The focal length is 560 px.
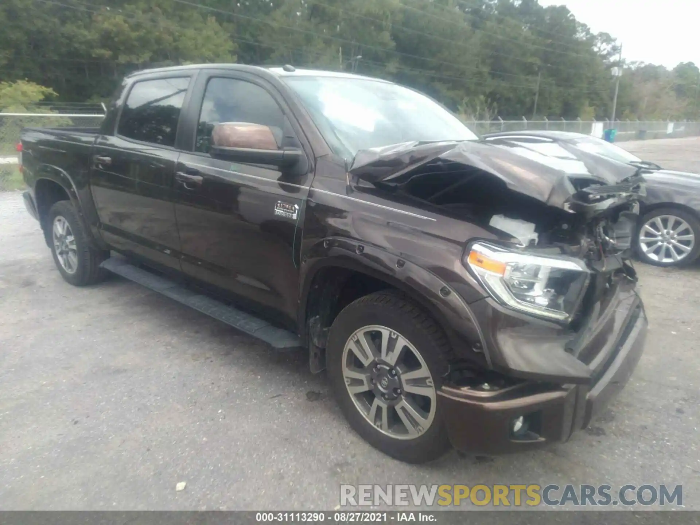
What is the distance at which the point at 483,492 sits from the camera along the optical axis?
2660mm

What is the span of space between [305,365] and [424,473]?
135cm

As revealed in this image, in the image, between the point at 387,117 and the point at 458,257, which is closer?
the point at 458,257

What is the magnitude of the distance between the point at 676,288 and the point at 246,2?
172 ft

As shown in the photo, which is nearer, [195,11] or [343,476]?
[343,476]

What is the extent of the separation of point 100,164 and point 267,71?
194 centimetres

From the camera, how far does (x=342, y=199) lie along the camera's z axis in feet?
9.30

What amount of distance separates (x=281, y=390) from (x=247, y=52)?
50.2 metres

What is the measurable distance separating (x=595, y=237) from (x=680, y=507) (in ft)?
4.25

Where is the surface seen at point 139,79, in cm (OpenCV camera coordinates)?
(-173, -151, 459)

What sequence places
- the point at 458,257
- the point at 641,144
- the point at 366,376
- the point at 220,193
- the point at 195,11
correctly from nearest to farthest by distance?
the point at 458,257
the point at 366,376
the point at 220,193
the point at 641,144
the point at 195,11

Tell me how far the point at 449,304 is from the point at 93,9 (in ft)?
140

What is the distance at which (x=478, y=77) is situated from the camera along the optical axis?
2453 inches

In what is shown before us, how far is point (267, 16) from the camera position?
4994cm

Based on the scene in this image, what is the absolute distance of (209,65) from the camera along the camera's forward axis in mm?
3803

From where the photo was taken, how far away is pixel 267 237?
322 cm

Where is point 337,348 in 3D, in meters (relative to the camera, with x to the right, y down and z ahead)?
(-0.07, 0.45, 2.94)

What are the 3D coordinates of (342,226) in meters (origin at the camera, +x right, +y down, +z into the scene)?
(-0.04, -0.18, 2.79)

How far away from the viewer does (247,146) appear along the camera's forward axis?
9.90 ft

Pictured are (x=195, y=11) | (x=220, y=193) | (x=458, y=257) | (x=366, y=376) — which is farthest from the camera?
(x=195, y=11)

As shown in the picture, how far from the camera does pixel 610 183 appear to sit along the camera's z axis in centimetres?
275

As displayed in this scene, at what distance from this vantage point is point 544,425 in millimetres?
2328

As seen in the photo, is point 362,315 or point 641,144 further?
point 641,144
